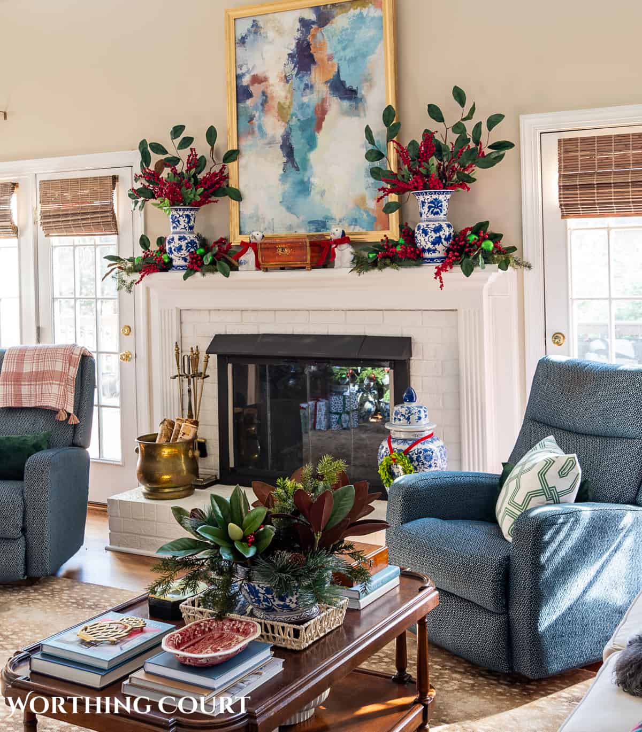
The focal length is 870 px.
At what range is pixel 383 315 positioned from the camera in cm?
440

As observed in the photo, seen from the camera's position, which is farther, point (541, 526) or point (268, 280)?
point (268, 280)

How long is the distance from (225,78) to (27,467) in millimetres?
2352

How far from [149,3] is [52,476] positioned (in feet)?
9.05

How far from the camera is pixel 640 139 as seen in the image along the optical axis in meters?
3.87

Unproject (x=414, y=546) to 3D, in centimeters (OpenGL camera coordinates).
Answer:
(33, -64, -307)

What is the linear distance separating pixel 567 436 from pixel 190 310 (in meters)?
2.38

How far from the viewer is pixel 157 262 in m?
4.79

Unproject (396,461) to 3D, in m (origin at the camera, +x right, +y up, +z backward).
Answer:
(0.34, -0.43, -3.88)

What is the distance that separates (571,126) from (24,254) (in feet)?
11.3

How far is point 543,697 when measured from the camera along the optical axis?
9.08 feet

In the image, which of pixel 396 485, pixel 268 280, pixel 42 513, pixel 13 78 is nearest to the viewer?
pixel 396 485

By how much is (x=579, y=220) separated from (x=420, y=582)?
220 cm

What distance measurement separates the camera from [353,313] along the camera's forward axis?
4.47m

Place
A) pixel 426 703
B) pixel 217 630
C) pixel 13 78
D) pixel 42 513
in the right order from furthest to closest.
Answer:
1. pixel 13 78
2. pixel 42 513
3. pixel 426 703
4. pixel 217 630

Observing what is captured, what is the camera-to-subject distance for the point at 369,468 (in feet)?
14.7

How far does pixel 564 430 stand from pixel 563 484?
0.49 metres

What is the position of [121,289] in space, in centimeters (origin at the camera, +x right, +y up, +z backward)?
(-119, 45, -518)

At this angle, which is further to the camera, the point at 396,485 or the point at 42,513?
the point at 42,513

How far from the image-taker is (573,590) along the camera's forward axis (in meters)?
2.82

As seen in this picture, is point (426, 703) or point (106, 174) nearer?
point (426, 703)

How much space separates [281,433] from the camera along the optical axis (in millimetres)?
4703

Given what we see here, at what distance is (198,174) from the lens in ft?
15.7
